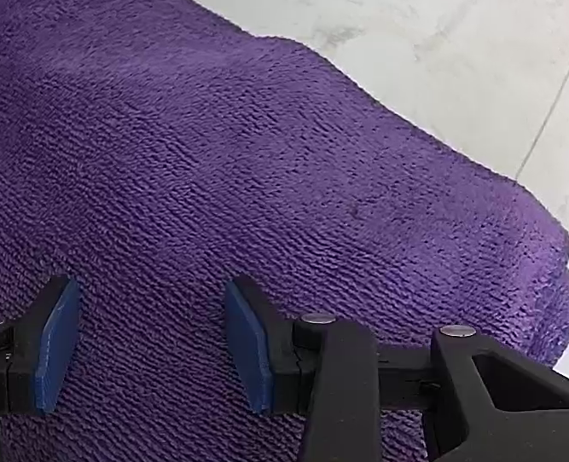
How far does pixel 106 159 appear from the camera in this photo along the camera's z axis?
163 millimetres

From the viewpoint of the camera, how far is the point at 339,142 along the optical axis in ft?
0.564

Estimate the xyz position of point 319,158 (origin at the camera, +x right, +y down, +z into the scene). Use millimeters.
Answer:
(9, -19, 169)

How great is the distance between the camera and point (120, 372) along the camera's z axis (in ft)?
0.462

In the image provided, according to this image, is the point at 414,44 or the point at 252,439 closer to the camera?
the point at 252,439

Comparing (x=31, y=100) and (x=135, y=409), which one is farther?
(x=31, y=100)

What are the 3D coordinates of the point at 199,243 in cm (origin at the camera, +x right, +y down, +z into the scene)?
(-2.1, 0.3, 15.6)

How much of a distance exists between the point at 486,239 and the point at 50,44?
5.47 inches

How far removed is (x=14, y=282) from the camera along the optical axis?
0.148 meters

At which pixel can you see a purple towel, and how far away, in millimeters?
[97,95], 171 millimeters

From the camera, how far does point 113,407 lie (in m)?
0.137

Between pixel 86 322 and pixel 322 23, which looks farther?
pixel 322 23

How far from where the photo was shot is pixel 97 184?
0.524 ft

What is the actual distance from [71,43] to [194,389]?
111 mm

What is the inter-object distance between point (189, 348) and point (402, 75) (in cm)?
13.1

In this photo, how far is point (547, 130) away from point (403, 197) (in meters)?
0.089

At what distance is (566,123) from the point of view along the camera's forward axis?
0.222m

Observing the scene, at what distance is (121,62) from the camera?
0.179 metres
